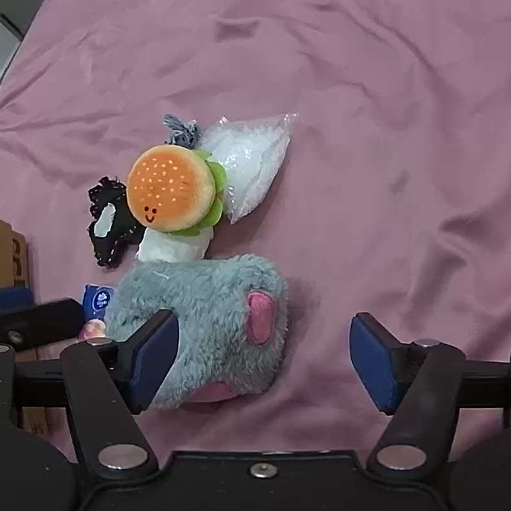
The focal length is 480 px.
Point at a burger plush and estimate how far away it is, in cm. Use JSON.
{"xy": [174, 187], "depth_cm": 25.9}
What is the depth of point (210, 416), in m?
0.247
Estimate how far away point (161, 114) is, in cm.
38.1
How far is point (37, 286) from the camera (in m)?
0.370
